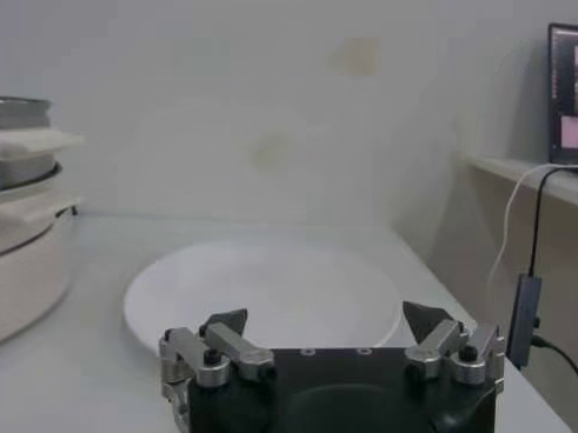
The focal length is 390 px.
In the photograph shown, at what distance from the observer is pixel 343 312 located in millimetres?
454

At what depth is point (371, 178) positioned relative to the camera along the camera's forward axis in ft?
2.475

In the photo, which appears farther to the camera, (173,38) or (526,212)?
(526,212)

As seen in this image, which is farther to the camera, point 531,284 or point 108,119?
point 108,119

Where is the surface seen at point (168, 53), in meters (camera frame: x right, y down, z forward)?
(-0.205, -0.279, 0.679)

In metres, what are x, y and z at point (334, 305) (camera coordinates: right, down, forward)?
(0.056, 0.108, 0.469)

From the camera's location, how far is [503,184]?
2.511 ft

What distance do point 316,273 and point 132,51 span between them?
0.503 m

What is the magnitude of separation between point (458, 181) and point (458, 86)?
183mm

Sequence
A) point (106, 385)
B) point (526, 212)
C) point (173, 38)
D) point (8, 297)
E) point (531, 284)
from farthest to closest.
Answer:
1. point (526, 212)
2. point (173, 38)
3. point (531, 284)
4. point (8, 297)
5. point (106, 385)

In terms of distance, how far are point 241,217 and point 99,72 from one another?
35.7cm

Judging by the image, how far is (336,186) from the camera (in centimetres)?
75.6

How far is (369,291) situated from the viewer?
48.0cm

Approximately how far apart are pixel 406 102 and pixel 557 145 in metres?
0.276

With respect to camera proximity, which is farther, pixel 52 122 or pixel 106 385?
pixel 52 122

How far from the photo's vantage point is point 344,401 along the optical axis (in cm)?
13.2

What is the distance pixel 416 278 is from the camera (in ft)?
1.851

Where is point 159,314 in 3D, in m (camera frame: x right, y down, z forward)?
(-0.137, 0.105, 0.418)

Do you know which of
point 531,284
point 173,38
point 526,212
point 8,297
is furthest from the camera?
point 526,212

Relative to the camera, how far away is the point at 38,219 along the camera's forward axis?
1.156 feet

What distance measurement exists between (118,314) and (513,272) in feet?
2.549

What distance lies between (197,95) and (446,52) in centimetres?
45.7

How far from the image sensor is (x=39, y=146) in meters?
0.342
